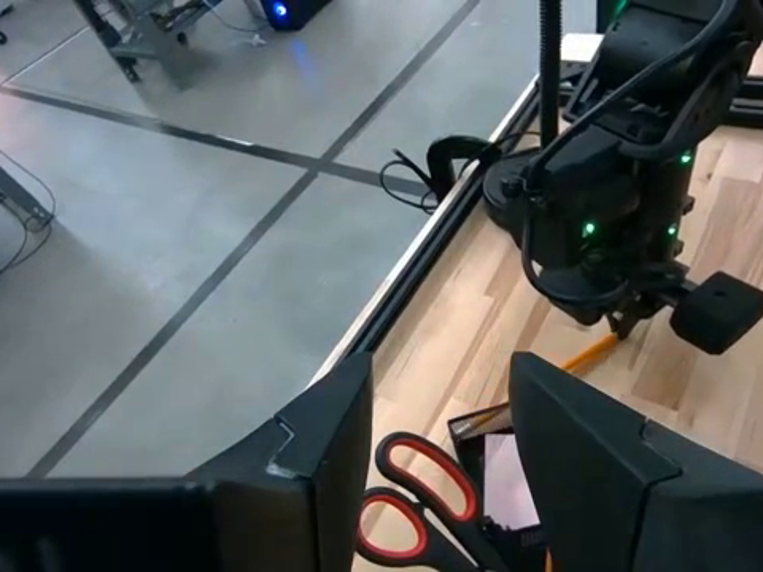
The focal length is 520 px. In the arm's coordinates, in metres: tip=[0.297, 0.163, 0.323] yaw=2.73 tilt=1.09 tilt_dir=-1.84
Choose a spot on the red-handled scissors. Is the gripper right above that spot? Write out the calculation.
Red-handled scissors: pixel (425, 496)
Going straight down, the gripper lands: below the image
Error right in the image ≈ -0.055 m
Error up in the image ≈ 0.053 m
Image right, in the arm's axes = (cos(yaw), sin(yaw)) = (cos(2.73), sin(2.73)) = (-0.916, 0.400)
Image up, in the arm's axes = (-sin(yaw), cos(yaw)) = (-0.400, -0.916)
Move = error right × image right + error up × image up = -0.055 × (-0.916, 0.400) + 0.053 × (-0.400, -0.916) = (0.029, -0.071) m
Goal = tip + move = (0.297, 0.163) + (0.029, -0.071) = (0.326, 0.092) m
Length of the move = √(0.029² + (-0.071)²) = 0.077 m
Lined up (within 0.02 m)? 0.077 ≥ 0.02, so no
